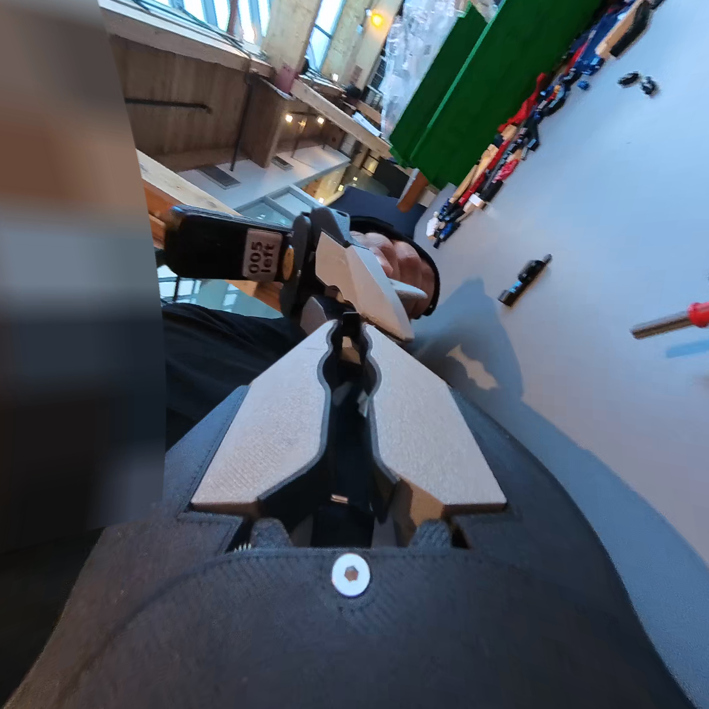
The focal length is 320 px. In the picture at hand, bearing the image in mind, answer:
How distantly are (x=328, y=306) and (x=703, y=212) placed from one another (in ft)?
0.544

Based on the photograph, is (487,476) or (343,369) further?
(343,369)

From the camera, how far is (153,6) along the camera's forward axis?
10.183 feet

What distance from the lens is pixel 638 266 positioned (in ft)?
0.450

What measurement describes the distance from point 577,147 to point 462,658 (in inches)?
12.87

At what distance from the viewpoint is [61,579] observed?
0.207 m

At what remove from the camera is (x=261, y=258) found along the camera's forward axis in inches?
9.59

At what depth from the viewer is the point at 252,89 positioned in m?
4.778

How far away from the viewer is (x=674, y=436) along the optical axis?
0.093 metres

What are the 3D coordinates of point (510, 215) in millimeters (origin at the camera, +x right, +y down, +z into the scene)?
(143, -127, 295)

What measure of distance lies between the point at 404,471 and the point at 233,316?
0.406 metres

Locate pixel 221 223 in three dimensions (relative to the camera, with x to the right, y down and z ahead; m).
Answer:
(-0.090, -0.088, 0.213)

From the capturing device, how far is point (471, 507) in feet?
0.210

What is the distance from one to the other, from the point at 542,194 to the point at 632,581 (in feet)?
0.886

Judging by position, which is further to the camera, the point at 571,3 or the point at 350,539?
the point at 571,3

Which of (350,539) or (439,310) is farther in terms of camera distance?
(439,310)

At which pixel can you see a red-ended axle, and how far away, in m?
[684,316], 0.089 m

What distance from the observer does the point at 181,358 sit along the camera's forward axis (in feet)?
1.125
